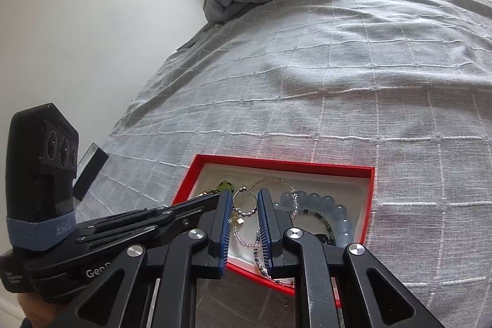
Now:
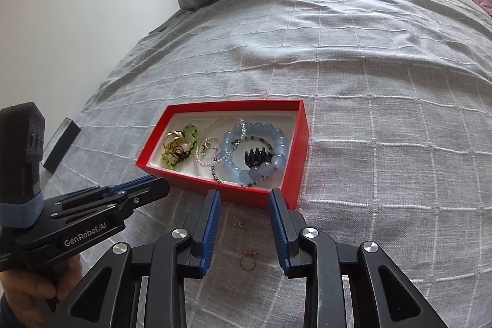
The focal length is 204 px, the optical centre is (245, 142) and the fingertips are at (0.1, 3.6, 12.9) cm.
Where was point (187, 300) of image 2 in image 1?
out of view
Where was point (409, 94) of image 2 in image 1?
[477, 131]
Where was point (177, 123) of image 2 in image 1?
[210, 176]
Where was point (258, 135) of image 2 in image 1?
[313, 210]
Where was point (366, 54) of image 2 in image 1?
[430, 79]
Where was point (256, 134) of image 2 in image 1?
[312, 207]
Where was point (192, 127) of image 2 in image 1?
[228, 186]
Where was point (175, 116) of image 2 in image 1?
[207, 167]
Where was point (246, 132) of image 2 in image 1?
[298, 205]
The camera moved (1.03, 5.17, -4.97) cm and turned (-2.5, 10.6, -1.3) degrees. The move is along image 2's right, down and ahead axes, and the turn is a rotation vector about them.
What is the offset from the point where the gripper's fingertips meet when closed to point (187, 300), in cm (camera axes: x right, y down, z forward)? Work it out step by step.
In image 1: out of view, so can't triangulate
Depth by eye ≈ 15.6 cm
Right of the camera ≈ -5.9 cm
Down from the camera ≈ 16.1 cm
Offset = (right, down, depth) − fingertips = (-5.9, 16.1, 15.6) − (0.1, 3.6, 12.9) = (-6.0, 12.5, 2.7) cm
Between the fingers? no
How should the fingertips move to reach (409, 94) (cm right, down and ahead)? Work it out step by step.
In image 1: (477, 131)
Lens distortion: too large to triangulate
Depth by eye ≈ 19.8 cm
Right of the camera ≈ 21.6 cm
Down from the camera ≈ -6.4 cm
Offset = (right, down, depth) − fingertips = (21.6, -6.4, 19.8) − (0.1, 3.6, 12.9) = (21.5, -10.0, 6.9) cm
Between the fingers? no
